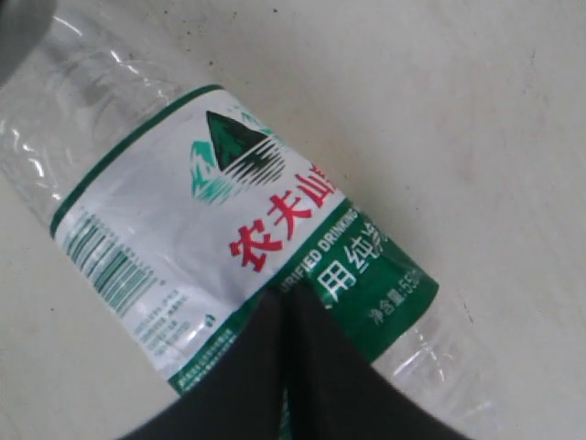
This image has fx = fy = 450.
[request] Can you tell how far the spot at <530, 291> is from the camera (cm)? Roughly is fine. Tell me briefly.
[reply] Close to 15 cm.
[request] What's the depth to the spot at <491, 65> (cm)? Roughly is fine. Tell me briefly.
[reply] Approximately 14 cm.
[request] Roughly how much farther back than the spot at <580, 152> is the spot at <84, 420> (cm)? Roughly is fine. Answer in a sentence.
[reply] It's 6 cm farther away.
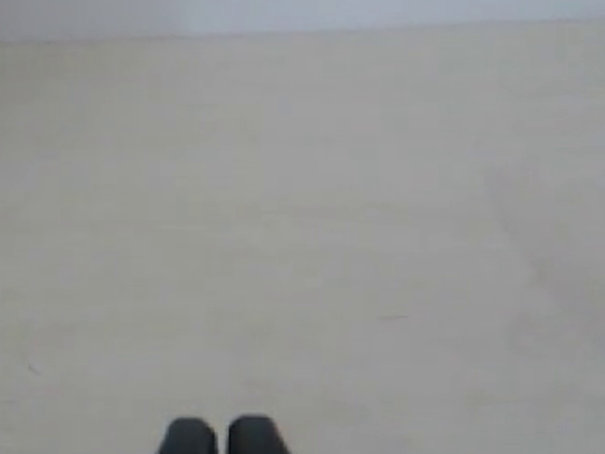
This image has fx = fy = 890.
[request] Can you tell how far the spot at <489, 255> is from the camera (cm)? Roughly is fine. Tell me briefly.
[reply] Close to 43 cm.
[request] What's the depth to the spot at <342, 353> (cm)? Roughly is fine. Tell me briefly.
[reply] Approximately 38 cm.
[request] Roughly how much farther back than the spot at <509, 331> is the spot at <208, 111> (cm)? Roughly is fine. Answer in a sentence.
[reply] It's 17 cm farther away.
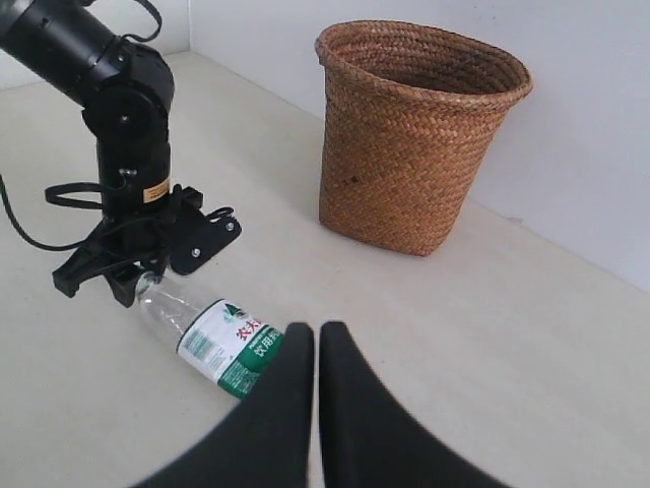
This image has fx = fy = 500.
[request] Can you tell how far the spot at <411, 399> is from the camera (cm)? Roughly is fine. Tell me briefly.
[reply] Close to 50 cm.
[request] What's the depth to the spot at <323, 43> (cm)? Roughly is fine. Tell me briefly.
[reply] Approximately 58 cm.
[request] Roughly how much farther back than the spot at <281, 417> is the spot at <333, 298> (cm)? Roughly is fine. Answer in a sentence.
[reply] It's 52 cm farther away.
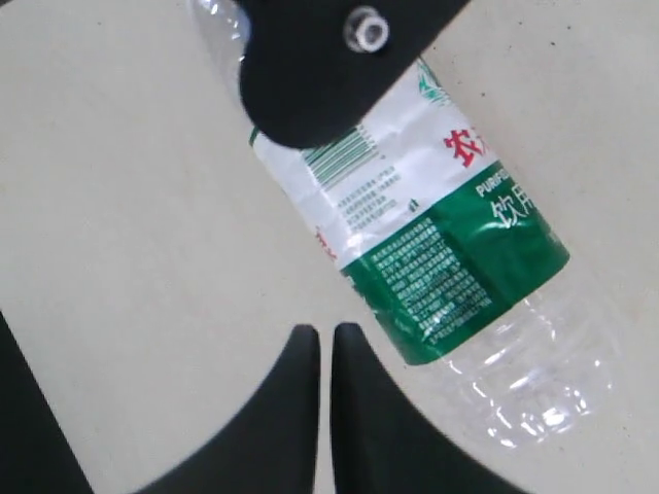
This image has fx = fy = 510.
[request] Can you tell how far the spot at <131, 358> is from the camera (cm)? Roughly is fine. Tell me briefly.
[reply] Close to 24 cm.
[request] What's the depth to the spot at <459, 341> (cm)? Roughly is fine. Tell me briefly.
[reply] Approximately 15 cm.
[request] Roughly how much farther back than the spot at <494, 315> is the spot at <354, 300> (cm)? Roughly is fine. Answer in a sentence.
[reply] It's 7 cm farther away.
